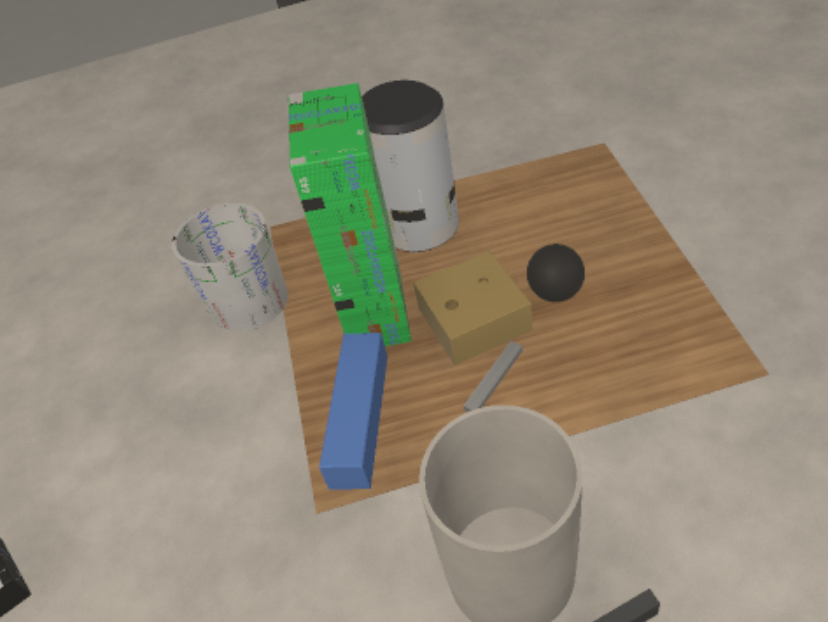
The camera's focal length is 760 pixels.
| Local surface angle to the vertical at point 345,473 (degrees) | 2 deg |
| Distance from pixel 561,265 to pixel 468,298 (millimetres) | 70 millimetres |
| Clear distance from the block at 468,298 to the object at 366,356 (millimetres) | 38 millimetres |
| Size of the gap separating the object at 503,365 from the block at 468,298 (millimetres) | 5 millimetres |
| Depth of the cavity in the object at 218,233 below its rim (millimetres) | 69 millimetres |
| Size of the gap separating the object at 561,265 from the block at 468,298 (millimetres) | 12 millimetres |
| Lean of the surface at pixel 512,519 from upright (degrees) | 90 deg |
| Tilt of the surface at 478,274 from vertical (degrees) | 87 deg |
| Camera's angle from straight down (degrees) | 43 deg |
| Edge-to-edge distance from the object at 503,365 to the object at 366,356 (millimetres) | 56 millimetres |
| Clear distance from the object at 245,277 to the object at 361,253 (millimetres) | 42 millimetres |
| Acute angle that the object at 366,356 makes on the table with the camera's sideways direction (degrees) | 86 deg |
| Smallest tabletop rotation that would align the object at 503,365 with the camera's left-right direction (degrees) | 55 deg |
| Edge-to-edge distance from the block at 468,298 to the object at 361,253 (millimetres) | 9 millimetres |
